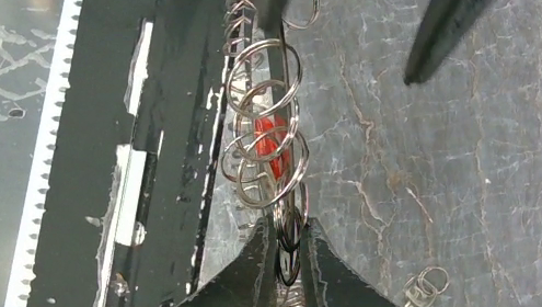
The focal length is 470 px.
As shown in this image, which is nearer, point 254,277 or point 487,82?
point 254,277

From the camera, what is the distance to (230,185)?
357mm

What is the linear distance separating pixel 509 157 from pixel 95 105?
32.1 centimetres

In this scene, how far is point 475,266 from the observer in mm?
358

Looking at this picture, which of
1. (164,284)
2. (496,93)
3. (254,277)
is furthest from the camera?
(496,93)

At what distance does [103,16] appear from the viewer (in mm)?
361

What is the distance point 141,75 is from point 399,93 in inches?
7.75

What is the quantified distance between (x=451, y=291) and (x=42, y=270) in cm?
30.4

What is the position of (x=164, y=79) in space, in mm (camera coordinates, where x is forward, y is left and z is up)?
(360, 78, 55)

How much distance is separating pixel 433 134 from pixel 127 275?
0.26m

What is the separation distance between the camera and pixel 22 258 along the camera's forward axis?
13.50 inches

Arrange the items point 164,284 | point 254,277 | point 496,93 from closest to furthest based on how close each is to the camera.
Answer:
point 254,277
point 164,284
point 496,93

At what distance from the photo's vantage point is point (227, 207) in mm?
355

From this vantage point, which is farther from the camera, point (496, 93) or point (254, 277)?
point (496, 93)

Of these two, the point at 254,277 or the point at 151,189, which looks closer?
the point at 254,277

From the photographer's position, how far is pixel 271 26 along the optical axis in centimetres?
12.1

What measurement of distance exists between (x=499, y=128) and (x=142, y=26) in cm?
28.8

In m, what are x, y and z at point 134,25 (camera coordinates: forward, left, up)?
(0.362, 0.101, 0.094)

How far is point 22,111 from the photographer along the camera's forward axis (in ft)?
1.16

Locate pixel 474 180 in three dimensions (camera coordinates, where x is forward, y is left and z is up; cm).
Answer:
(36.5, -16.1, -2.1)

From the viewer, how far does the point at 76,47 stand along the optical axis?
359 mm

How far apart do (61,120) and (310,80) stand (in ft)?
0.61

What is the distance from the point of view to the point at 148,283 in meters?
0.35
